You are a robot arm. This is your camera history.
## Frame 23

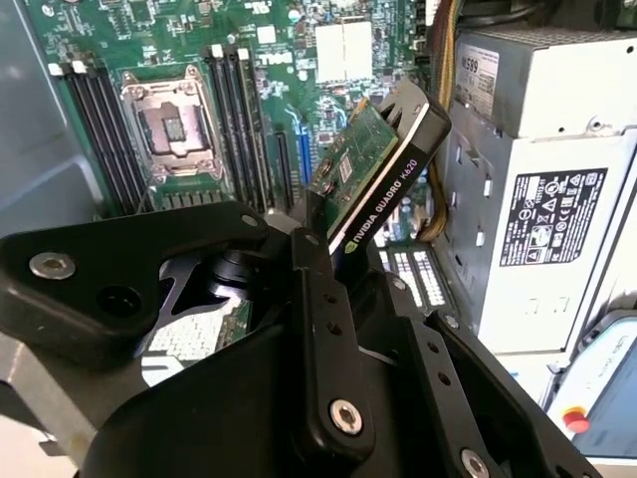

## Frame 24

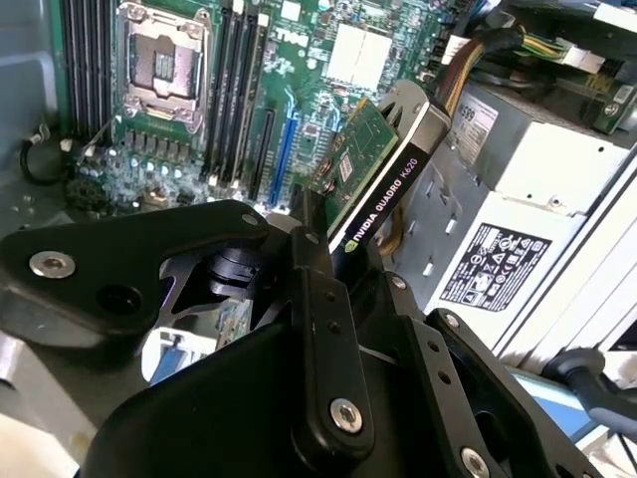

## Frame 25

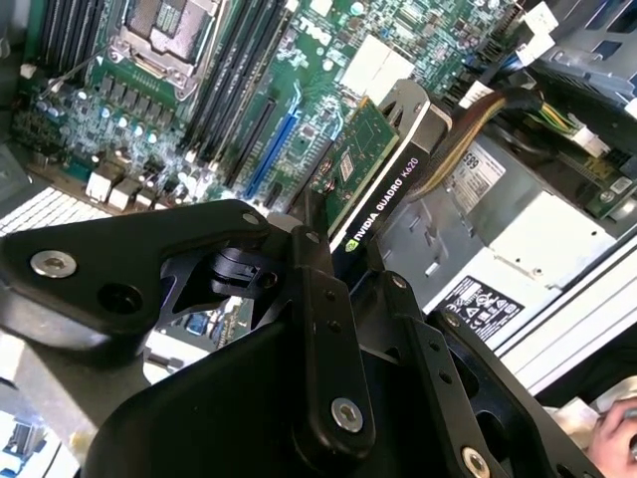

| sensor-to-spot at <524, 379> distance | 545mm |
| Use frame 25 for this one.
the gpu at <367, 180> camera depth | 127mm |
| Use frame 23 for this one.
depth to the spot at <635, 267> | 455mm |
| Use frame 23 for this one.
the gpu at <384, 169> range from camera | 123mm |
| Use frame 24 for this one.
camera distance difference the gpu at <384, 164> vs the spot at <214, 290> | 20mm |
